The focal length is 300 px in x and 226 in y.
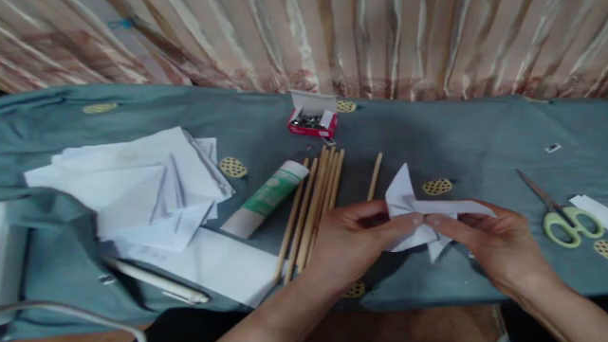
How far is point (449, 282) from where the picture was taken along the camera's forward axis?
264mm

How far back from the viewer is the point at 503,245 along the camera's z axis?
0.196 metres

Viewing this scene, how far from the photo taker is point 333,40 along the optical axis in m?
0.689

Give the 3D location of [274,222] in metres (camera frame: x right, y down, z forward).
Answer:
(-0.029, 0.076, 0.347)

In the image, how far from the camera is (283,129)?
429 millimetres

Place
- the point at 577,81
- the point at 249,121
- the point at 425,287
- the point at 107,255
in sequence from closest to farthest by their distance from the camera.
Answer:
the point at 425,287 → the point at 107,255 → the point at 249,121 → the point at 577,81

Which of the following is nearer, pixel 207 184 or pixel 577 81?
pixel 207 184

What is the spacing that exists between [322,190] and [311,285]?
0.522ft

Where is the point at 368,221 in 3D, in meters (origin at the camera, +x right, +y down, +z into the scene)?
(0.059, 0.062, 0.272)

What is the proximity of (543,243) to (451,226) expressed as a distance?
0.498ft

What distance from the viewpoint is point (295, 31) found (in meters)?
0.729

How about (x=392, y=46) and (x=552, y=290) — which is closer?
(x=552, y=290)

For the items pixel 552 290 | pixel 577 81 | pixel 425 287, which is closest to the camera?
pixel 552 290

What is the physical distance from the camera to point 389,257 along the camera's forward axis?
29.4 cm

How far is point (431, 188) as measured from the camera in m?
0.333

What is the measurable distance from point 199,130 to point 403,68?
0.484m

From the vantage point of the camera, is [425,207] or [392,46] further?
[392,46]

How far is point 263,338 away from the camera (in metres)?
0.205

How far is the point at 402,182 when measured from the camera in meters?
0.239

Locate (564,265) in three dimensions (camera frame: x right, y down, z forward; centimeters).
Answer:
(27.1, 13.2, 25.1)

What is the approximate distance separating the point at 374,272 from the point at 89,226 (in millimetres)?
281

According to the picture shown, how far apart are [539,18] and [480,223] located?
2.230ft

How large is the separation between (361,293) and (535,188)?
0.855ft
